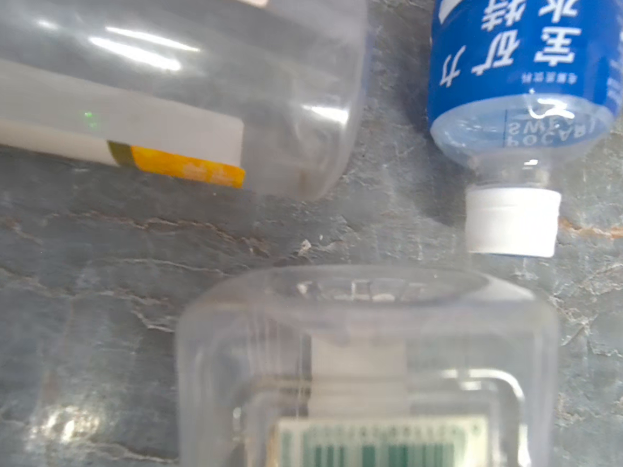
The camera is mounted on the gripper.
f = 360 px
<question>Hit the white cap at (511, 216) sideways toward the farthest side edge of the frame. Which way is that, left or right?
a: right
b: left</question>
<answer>b</answer>
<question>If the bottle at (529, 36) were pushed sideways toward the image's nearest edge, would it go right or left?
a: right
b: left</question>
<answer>a</answer>
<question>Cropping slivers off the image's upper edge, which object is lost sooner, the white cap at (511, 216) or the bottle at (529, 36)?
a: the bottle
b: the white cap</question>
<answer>a</answer>
